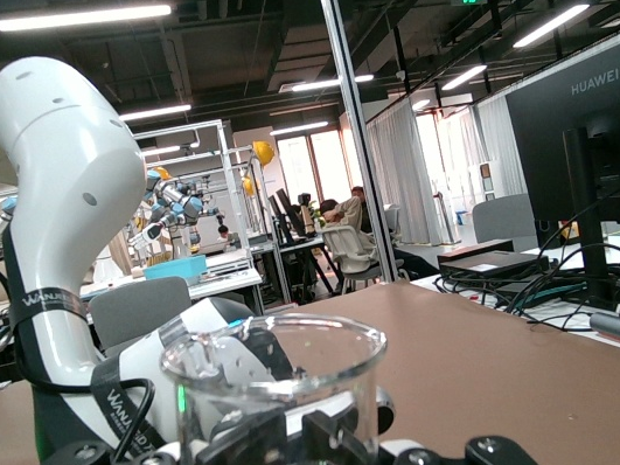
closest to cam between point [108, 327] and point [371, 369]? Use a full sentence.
Between point [108, 327] and point [371, 369], the one closer to the camera is point [371, 369].
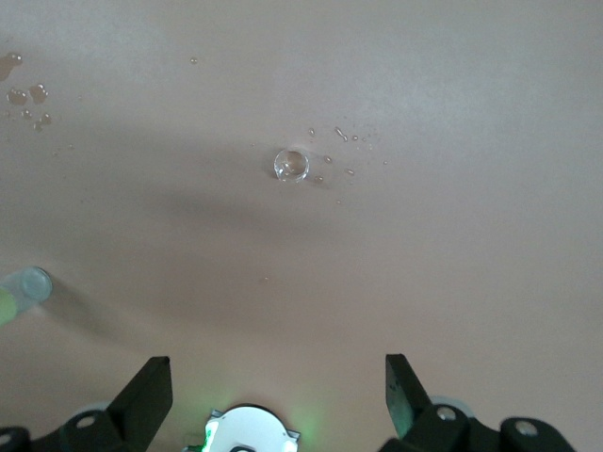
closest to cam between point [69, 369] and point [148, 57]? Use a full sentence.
Between point [69, 369] and point [148, 57], the one closer to the camera is point [148, 57].
